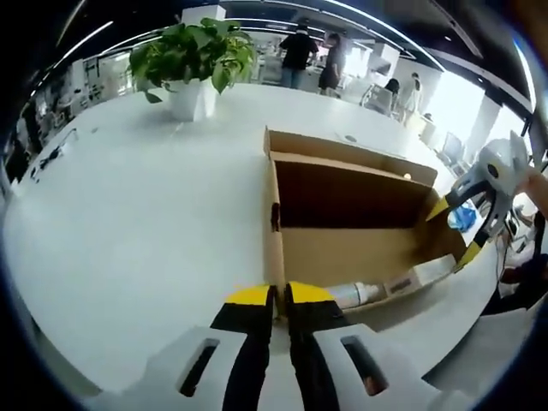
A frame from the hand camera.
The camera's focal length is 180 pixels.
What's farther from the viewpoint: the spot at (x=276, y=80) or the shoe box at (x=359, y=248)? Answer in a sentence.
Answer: Measured from the camera, the farther of the spot at (x=276, y=80) and the shoe box at (x=359, y=248) is the spot at (x=276, y=80).
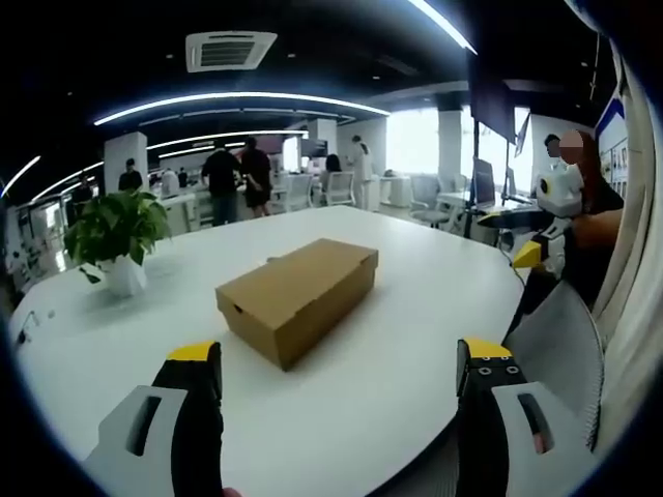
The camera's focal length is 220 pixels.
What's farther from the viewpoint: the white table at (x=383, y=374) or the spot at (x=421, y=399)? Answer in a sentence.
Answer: Measured from the camera, the farther of the white table at (x=383, y=374) and the spot at (x=421, y=399) is the white table at (x=383, y=374).
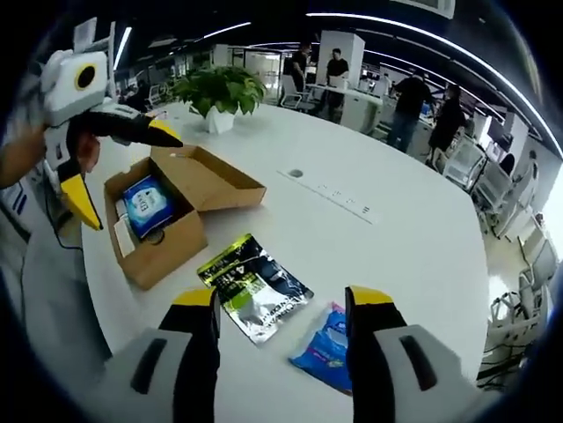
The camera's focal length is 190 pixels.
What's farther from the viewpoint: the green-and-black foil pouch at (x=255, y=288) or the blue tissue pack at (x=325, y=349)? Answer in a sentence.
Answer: Measured from the camera, the farther of the green-and-black foil pouch at (x=255, y=288) and the blue tissue pack at (x=325, y=349) is the green-and-black foil pouch.
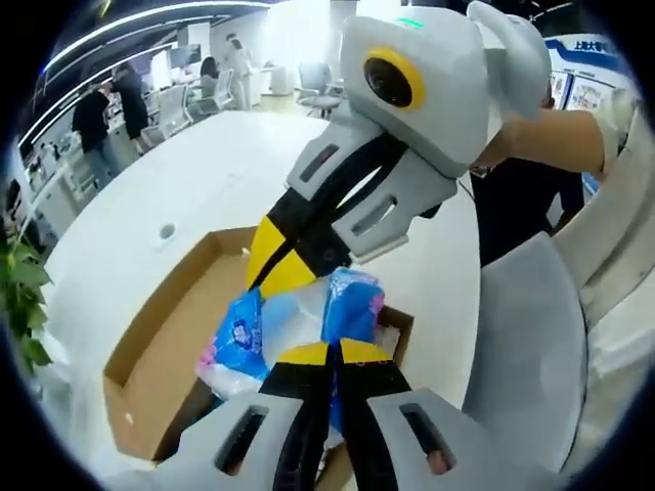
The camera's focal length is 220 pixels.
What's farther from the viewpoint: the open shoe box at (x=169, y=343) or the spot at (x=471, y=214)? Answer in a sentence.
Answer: Measured from the camera, the farther of the open shoe box at (x=169, y=343) and the spot at (x=471, y=214) is the spot at (x=471, y=214).
